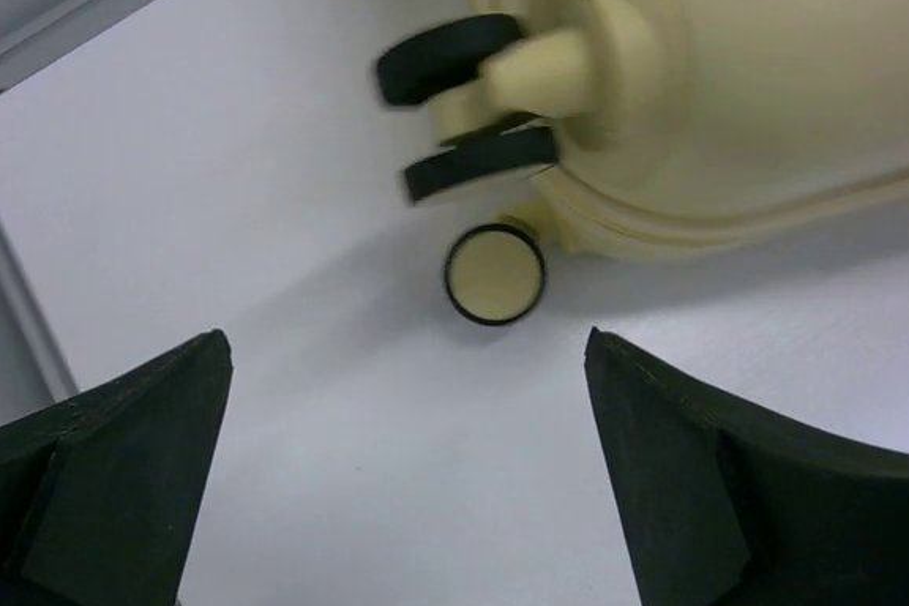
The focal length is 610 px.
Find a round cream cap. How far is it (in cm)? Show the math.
Position in the image: (494, 273)
Edges: (494, 223), (494, 325)
Apparent span = 325 - 223 = 102 px
Physical span ≈ 5.7 cm
Distance from the camera = focal length × physical span / apparent span = 610 × 5.7 / 102 = 34.1 cm
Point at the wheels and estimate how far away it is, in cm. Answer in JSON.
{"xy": [460, 104], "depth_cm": 20.2}
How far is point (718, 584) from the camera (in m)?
0.082
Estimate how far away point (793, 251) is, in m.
0.353
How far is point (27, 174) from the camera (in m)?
0.412
